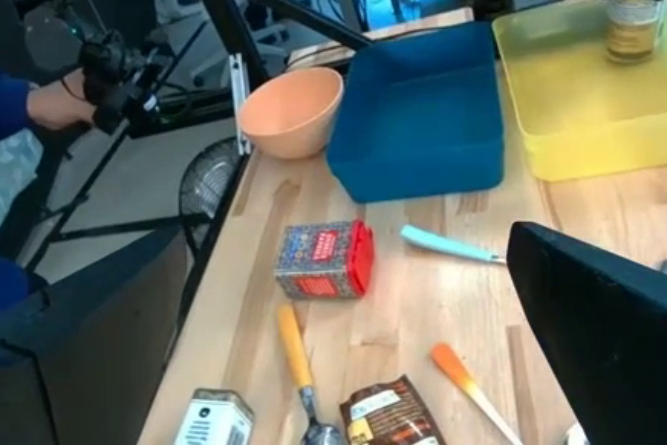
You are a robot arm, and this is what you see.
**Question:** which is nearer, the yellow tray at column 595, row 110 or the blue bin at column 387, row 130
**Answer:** The yellow tray.

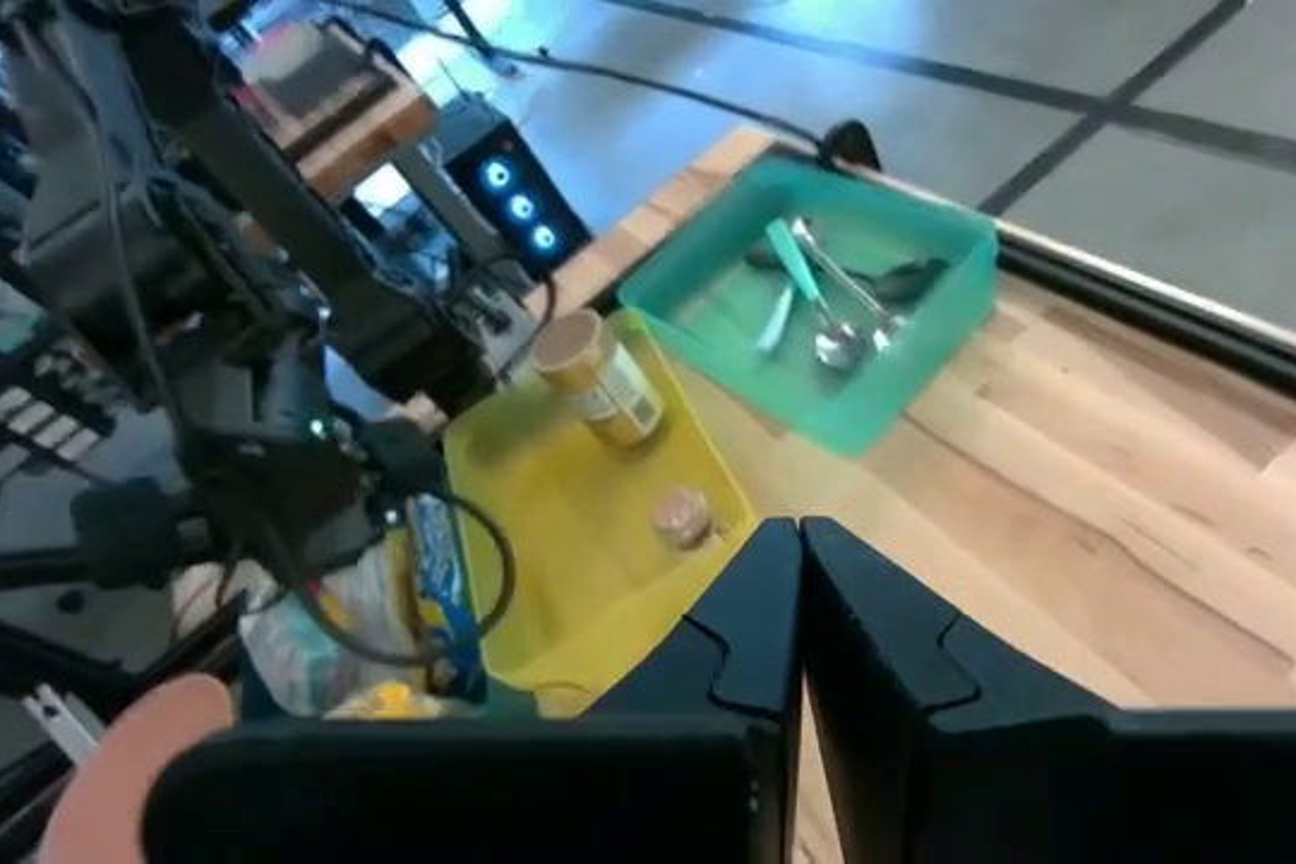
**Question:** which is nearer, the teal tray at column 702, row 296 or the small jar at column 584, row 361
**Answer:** The small jar.

